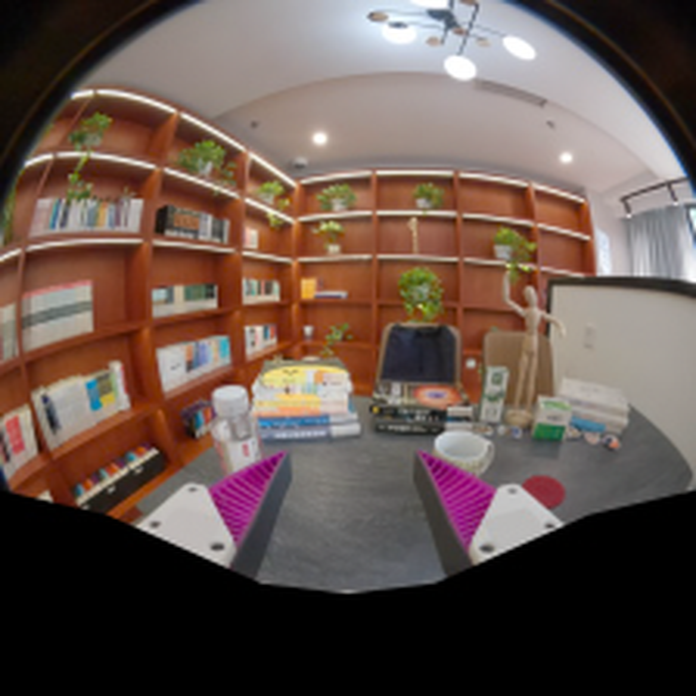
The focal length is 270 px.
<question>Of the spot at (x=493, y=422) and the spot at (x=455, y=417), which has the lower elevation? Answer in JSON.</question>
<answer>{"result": "spot at (x=493, y=422)"}</answer>
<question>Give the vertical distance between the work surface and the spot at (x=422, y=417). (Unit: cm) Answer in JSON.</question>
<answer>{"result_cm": 2.8}</answer>
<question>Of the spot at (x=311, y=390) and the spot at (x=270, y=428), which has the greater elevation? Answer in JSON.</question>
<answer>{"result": "spot at (x=311, y=390)"}</answer>
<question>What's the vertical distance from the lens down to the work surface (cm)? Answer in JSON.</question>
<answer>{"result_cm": 29.4}</answer>
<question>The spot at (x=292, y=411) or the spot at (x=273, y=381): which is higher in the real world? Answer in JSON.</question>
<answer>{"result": "spot at (x=273, y=381)"}</answer>
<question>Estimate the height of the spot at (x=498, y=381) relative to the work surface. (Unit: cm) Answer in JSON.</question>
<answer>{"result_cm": 10.4}</answer>
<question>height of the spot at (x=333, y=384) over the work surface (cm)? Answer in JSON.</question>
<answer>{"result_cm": 8.7}</answer>
